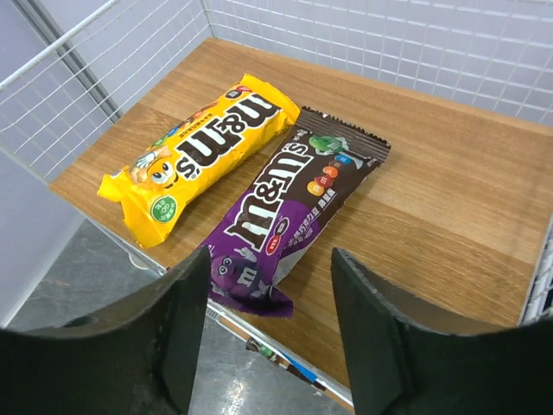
<question>I'm trying to figure out if the purple bag @ (289, 208) or the yellow bag @ (203, 147) is closer to the camera. Which? Tell me briefly.</question>
<answer>Closer: the purple bag</answer>
<question>I'm trying to figure out if pixel (217, 71) or pixel (288, 136) is closer to the camera. Which? Tell me briefly.</question>
<answer>Closer: pixel (288, 136)</answer>
<question>I'm trying to figure out if pixel (91, 189) or pixel (470, 156) is closer to the camera. Which? Tell me briefly.</question>
<answer>Closer: pixel (470, 156)</answer>
